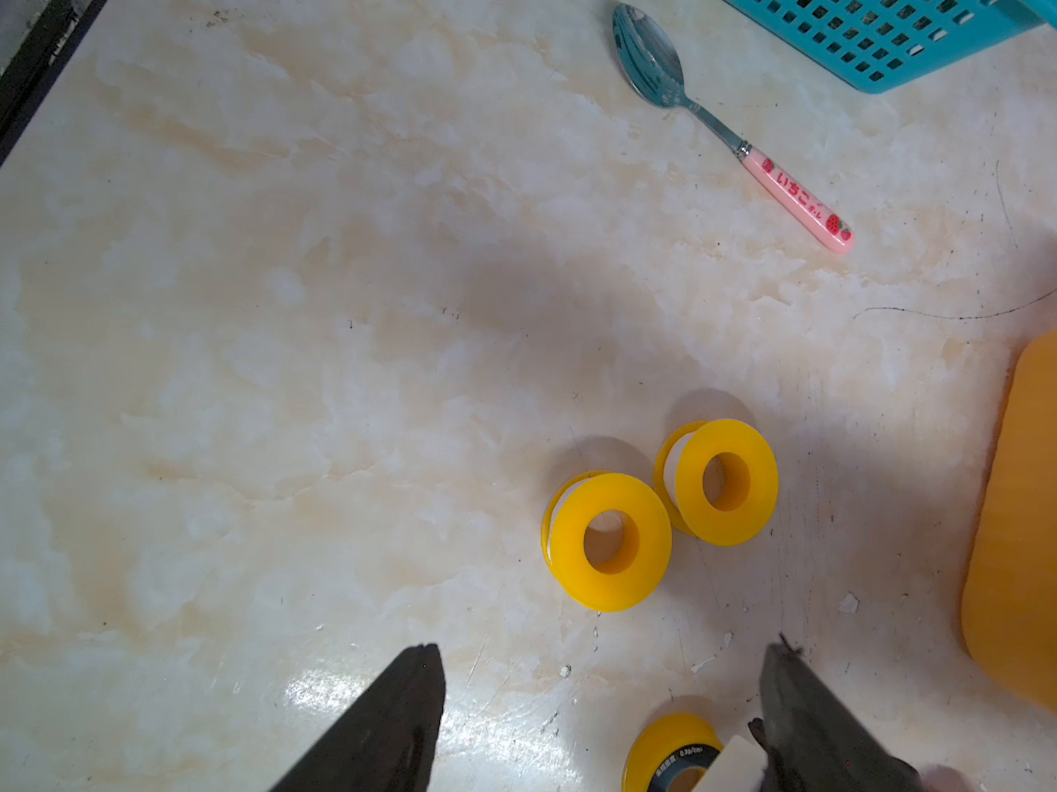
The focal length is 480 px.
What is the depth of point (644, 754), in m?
0.225
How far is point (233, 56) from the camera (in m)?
0.208
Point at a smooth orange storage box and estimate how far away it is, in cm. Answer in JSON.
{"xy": [1035, 605], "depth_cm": 24.7}
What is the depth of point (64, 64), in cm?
19.4
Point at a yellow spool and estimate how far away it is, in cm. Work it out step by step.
Location: (610, 585)
Endpoints: (565, 484), (650, 593)
Size in pixels = sqrt((650 - 565)**2 + (593 - 484)**2) = 138 px
Physical size ~ 6.0 cm
Distance from the camera = focal length * physical size / size in pixels = 480 * 6.0 / 138 = 20.9 cm
